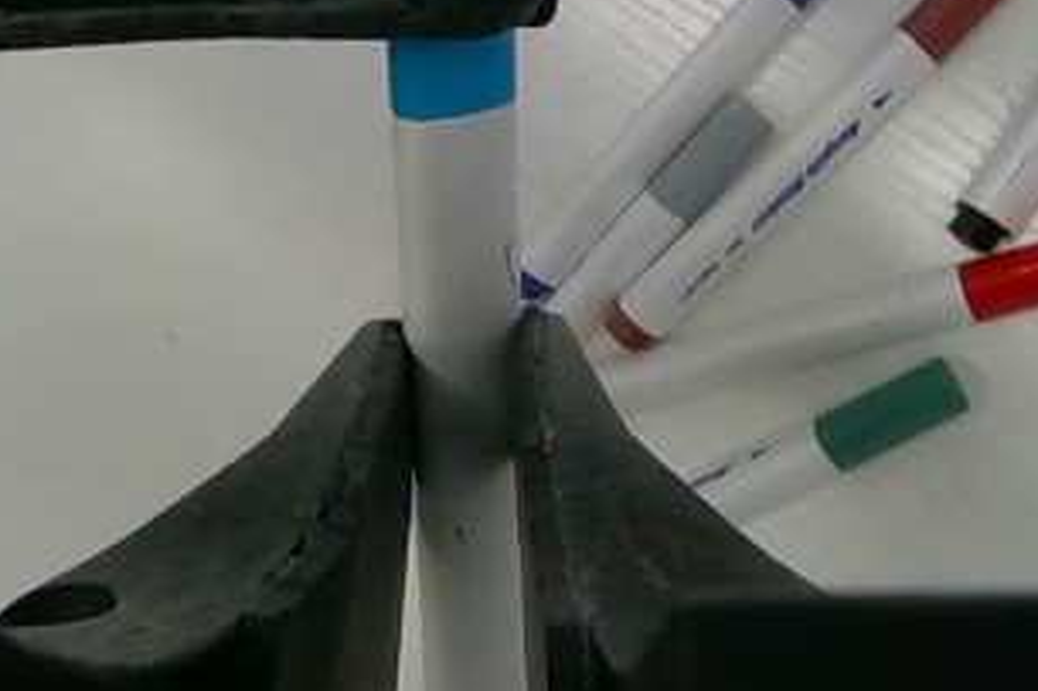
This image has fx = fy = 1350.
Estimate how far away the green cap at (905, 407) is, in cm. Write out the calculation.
Real size ≈ 3.0 cm
Edges: (824, 448), (958, 381)
Size in the image = √((958 - 824)² + (448 - 381)²) = 150 px
Depth = focal length × real size / size in the image = 1350 × 3.0 / 150 = 27.0 cm
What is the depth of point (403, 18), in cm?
11.8
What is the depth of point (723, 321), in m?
0.298
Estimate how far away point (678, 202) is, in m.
0.302
